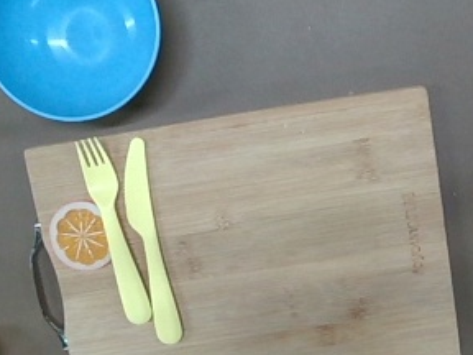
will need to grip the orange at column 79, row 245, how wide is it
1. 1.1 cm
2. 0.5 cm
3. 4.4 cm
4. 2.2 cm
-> 3
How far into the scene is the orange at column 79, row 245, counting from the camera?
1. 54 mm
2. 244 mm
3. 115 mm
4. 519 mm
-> 4
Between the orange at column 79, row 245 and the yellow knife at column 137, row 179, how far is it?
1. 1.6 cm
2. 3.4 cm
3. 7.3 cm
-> 3
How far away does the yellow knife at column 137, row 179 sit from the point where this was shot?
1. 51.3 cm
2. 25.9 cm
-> 1
